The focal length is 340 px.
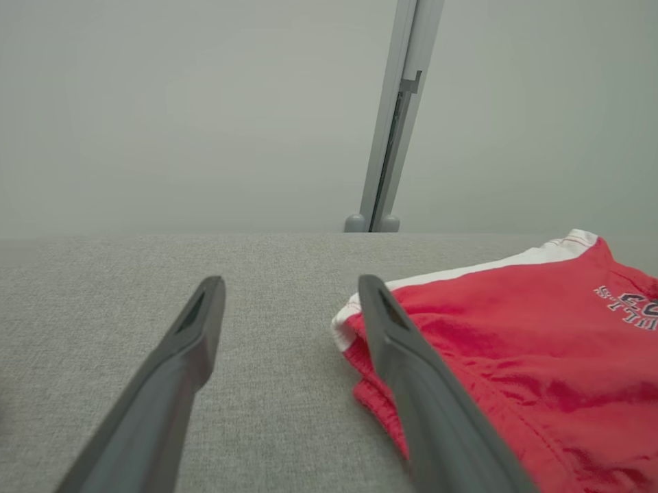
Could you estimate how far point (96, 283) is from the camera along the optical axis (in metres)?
0.236

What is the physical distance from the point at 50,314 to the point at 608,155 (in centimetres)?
94.5

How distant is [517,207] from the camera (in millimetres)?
756

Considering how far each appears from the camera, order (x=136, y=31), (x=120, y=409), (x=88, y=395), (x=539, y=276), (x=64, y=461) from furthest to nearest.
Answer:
(x=136, y=31)
(x=539, y=276)
(x=88, y=395)
(x=64, y=461)
(x=120, y=409)

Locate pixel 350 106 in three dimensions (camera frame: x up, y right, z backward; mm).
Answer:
(238, 36, -588)

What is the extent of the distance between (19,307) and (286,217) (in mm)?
496

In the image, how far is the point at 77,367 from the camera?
0.167 metres

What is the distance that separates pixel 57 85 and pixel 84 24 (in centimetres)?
10.1

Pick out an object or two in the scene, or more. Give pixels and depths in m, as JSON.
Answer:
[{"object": "grey post", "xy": [393, 116], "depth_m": 0.628}]

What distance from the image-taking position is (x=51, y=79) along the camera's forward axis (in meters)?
0.477

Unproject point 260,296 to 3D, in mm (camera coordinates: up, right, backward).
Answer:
(-36, -49, -239)

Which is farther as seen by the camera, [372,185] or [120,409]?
[372,185]

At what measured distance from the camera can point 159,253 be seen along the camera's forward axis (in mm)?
284

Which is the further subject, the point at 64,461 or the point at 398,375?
the point at 64,461

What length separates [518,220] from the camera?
2.542 ft

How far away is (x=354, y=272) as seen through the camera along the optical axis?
11.02 inches

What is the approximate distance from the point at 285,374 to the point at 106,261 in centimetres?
19.3

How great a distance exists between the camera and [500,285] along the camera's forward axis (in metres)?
0.244
